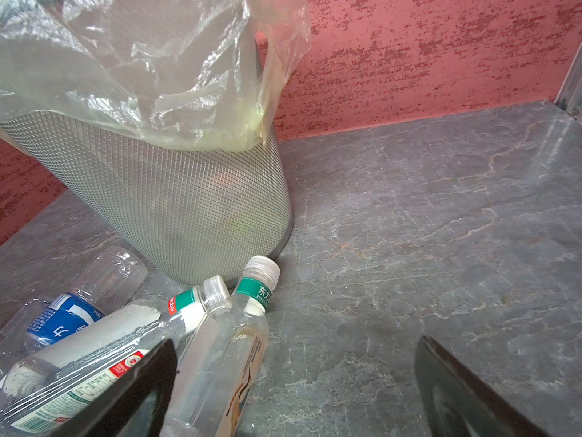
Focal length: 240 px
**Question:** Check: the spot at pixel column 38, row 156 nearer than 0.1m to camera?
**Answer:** no

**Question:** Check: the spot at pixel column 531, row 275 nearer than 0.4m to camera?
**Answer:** yes

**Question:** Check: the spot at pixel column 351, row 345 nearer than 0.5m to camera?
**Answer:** yes

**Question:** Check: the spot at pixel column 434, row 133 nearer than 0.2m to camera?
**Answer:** no

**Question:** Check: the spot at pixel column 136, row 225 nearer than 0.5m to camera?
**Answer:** yes

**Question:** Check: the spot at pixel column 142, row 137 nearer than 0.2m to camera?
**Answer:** yes

